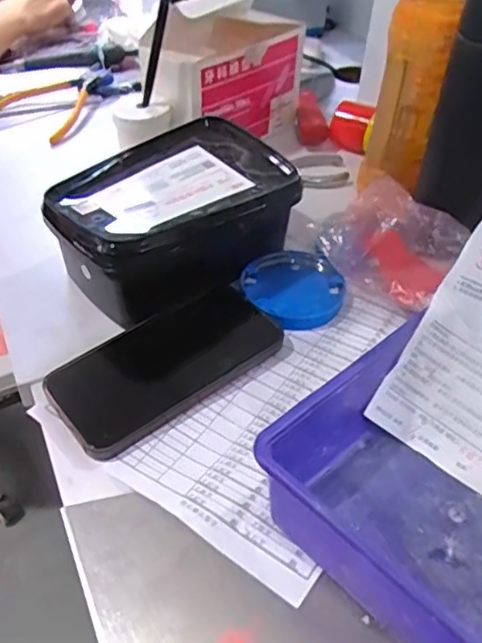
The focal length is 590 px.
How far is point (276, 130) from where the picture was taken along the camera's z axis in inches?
26.47

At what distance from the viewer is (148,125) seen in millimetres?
557

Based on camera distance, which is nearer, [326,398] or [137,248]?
[326,398]

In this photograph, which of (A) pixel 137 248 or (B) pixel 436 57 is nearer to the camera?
(A) pixel 137 248

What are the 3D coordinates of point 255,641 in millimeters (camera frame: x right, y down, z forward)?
(6, 152, 283)

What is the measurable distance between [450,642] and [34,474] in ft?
3.510

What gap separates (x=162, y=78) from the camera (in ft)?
1.792

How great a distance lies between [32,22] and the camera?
0.843m

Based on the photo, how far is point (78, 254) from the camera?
0.421 meters

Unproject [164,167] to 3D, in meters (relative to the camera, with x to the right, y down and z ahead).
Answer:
(-0.063, -0.125, 0.475)

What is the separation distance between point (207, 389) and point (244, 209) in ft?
0.462

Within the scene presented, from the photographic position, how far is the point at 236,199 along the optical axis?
0.447m

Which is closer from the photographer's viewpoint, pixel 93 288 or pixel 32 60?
pixel 93 288

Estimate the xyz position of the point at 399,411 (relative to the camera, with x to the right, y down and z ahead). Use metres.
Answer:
(0.093, 0.054, 0.367)

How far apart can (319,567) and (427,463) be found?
3.79 inches

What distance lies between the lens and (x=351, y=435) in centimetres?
35.9

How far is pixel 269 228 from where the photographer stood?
471mm

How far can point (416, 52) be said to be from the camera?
0.462 meters

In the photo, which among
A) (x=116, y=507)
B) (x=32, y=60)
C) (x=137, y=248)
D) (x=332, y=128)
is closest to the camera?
(x=116, y=507)

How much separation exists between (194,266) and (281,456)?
0.618 ft

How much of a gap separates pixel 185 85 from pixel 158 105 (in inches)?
1.20

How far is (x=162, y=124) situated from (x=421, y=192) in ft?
0.800

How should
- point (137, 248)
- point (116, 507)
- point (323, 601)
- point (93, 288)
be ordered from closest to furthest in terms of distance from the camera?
point (323, 601) → point (116, 507) → point (137, 248) → point (93, 288)
